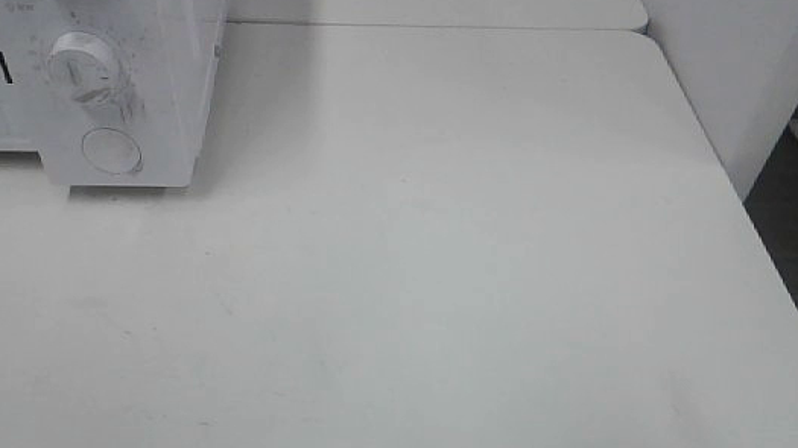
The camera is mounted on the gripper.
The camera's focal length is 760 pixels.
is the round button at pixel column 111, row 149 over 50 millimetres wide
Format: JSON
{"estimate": false}
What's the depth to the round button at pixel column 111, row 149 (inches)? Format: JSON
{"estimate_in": 19.1}
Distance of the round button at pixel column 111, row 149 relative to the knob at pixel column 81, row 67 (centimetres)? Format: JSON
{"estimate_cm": 6.9}
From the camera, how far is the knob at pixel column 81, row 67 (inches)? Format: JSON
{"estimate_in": 16.7}
